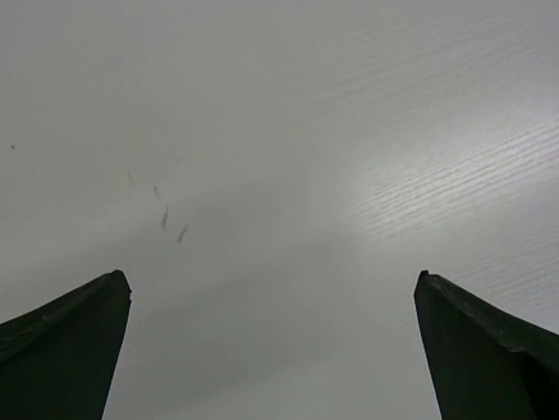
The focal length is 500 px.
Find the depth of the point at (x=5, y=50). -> About 37.5 centimetres from the camera.
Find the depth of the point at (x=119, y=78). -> About 37.0 centimetres from the camera.
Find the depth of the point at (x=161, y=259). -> About 36.7 centimetres from the camera.
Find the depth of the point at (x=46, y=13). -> About 37.3 centimetres from the camera.
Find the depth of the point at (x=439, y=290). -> About 12.6 centimetres from the camera.
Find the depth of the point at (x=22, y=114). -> About 37.4 centimetres from the camera.
